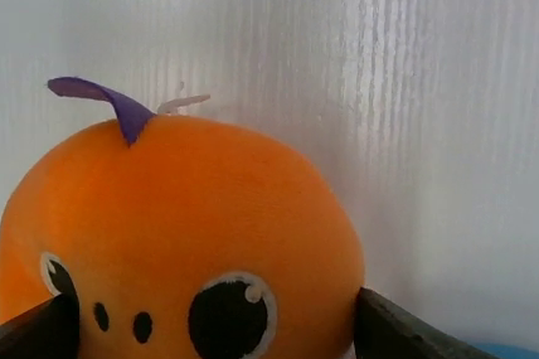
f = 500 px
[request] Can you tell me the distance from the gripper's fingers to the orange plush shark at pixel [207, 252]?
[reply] 4.4 cm.
